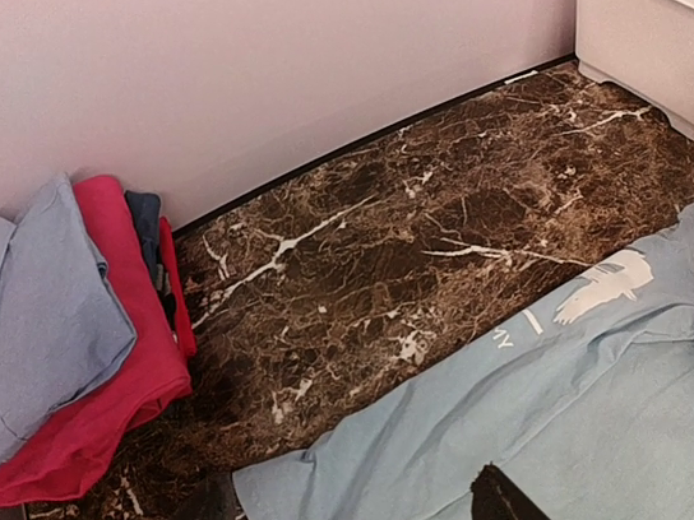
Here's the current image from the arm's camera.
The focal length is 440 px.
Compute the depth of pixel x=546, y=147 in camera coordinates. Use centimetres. 44.8 centimetres
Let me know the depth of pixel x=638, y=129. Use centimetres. 44.6 centimetres
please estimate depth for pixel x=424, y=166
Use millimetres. 460 millimetres
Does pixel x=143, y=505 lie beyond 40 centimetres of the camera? No
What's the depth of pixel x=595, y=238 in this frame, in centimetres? 36.7 centimetres
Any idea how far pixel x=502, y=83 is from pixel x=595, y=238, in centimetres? 29.9 centimetres
